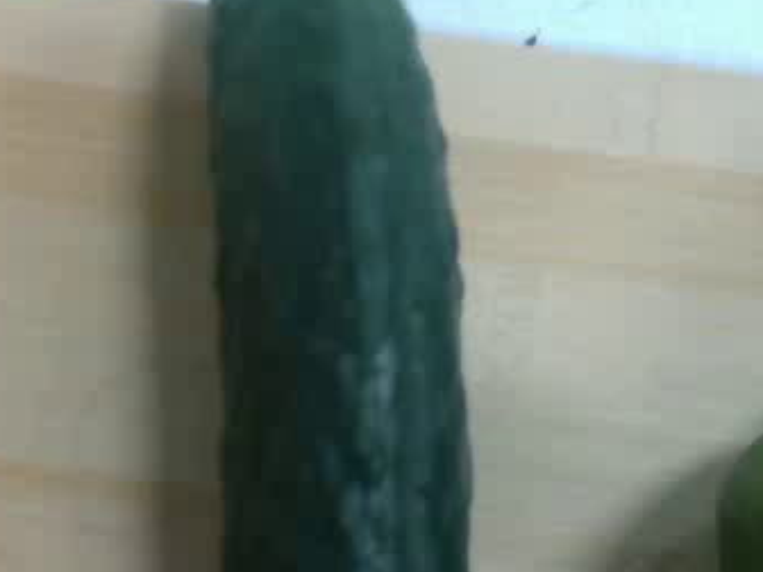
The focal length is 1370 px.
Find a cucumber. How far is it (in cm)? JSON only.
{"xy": [339, 282], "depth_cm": 18.9}
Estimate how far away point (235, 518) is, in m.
0.197
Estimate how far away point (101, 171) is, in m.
0.247
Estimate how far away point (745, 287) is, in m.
0.250
